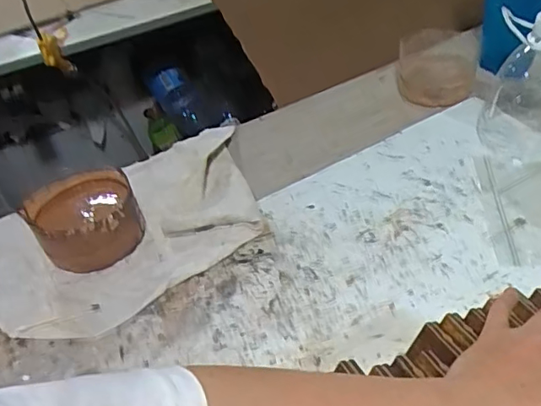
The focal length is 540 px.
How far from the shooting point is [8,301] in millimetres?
560

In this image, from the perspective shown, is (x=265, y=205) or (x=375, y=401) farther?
(x=265, y=205)

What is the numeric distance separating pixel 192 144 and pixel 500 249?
16.35 inches

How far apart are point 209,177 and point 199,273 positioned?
0.532 feet

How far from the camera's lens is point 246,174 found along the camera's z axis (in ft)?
2.225

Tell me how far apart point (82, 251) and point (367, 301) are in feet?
0.930

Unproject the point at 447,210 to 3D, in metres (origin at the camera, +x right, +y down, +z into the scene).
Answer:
(0.190, 0.008, 0.569)

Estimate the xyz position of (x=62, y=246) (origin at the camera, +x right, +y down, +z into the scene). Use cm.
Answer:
(-20.0, 4.2, 53.7)

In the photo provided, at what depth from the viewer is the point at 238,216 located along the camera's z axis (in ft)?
1.902

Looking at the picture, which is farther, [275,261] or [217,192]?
[217,192]

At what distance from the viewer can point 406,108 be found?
0.724 m

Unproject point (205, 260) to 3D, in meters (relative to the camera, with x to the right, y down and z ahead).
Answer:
(-0.065, 0.058, 0.553)

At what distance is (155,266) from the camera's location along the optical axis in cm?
56.4

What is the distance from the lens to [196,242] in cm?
57.5

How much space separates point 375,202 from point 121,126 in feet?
4.002

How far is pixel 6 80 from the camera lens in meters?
1.278

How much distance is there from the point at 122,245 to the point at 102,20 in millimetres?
841

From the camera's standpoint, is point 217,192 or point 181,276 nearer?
point 181,276

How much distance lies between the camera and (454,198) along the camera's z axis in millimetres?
578

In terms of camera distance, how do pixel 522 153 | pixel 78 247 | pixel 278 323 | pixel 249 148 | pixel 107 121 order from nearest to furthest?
pixel 278 323
pixel 78 247
pixel 522 153
pixel 249 148
pixel 107 121

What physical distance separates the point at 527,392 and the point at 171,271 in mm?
347

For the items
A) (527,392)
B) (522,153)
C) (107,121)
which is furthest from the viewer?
(107,121)

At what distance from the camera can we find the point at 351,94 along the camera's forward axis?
0.746 meters
